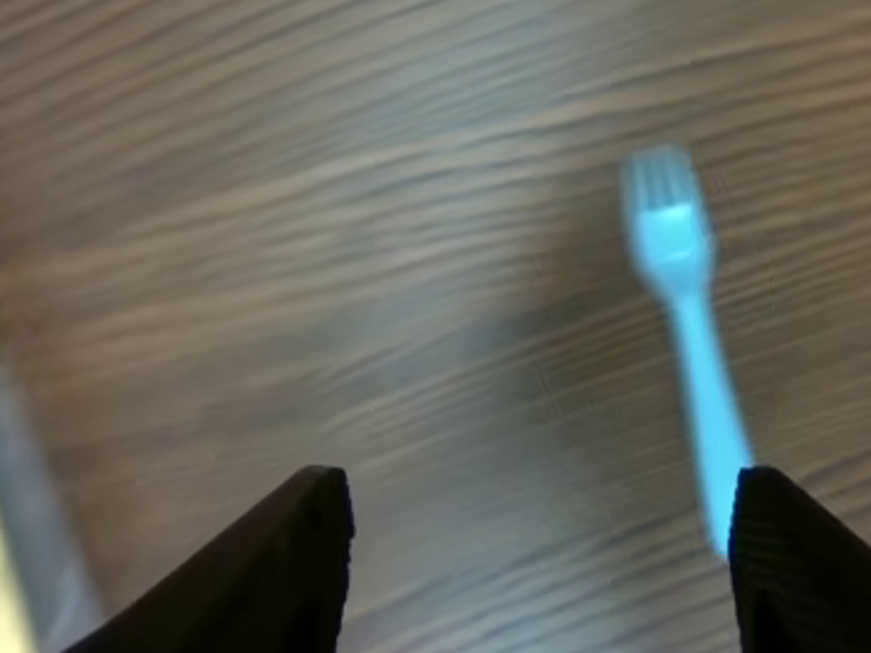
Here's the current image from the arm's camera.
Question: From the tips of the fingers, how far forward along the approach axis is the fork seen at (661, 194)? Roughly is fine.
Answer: 0.20 meters

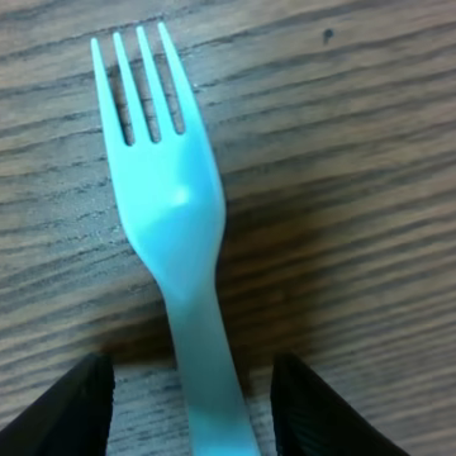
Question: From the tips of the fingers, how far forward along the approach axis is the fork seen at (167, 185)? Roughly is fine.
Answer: 0.02 meters

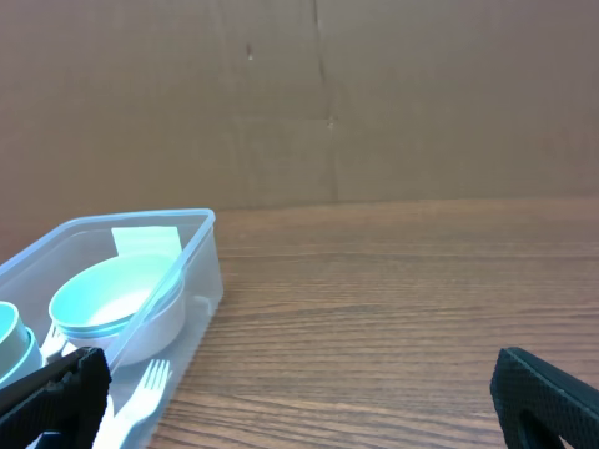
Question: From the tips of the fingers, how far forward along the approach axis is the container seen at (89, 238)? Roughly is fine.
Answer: 0.33 meters

